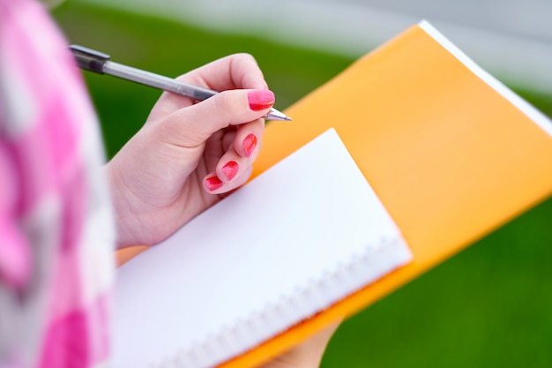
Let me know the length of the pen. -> 0.131 meters
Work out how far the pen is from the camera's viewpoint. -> 0.568 meters
